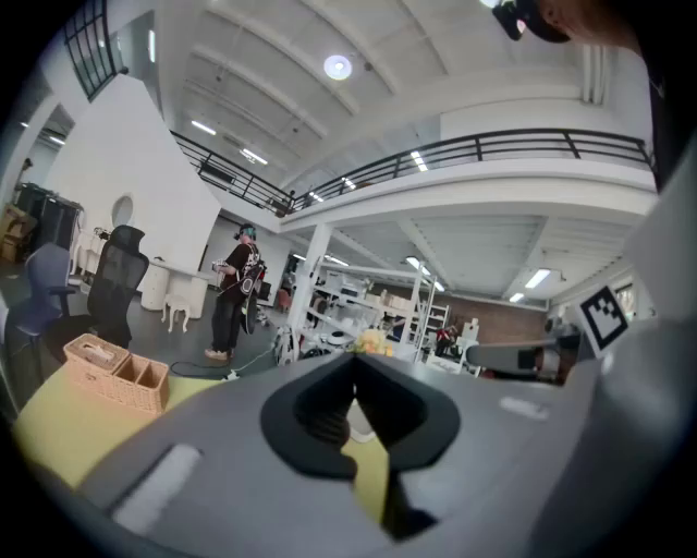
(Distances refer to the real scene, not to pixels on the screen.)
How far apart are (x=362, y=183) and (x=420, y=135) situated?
287.8cm

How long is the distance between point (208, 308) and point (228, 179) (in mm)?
3336

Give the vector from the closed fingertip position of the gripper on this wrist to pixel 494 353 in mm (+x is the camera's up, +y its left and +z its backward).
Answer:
(-29, -142, -19)

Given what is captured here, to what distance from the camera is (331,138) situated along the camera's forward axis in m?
4.44

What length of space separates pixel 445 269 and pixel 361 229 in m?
2.95

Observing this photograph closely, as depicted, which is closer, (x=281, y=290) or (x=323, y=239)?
(x=323, y=239)

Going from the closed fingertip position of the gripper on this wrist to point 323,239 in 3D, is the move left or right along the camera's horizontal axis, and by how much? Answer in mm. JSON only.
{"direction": "left", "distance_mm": 505}

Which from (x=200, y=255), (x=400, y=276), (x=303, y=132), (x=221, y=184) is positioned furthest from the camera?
(x=303, y=132)

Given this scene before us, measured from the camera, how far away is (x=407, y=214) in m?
2.00

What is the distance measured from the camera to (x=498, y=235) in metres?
2.21

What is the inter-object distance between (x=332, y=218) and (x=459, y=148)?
232.9 centimetres

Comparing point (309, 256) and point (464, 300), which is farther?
point (464, 300)

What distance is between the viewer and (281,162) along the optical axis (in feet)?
19.11

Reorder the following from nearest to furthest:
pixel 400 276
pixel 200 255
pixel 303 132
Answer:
1. pixel 400 276
2. pixel 200 255
3. pixel 303 132

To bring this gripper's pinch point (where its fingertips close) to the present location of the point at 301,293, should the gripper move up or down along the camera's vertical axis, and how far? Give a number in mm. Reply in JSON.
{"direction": "down", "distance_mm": 290}

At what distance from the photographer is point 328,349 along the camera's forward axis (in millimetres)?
2089

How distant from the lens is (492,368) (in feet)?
0.41

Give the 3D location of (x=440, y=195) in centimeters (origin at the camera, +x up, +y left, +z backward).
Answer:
(89.8, -102.3, -163.3)

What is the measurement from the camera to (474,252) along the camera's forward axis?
2999 millimetres

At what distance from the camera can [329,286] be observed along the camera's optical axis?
2580mm

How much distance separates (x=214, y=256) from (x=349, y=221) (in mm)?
4201

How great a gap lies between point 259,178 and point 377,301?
14.707ft

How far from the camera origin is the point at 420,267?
1.65 m

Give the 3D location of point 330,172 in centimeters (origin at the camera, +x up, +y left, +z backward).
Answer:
(389.5, 75.8, -569.1)

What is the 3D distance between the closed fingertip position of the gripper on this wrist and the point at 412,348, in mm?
2184

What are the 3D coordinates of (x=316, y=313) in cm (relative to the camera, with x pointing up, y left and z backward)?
(-62.8, 55.1, -259.8)
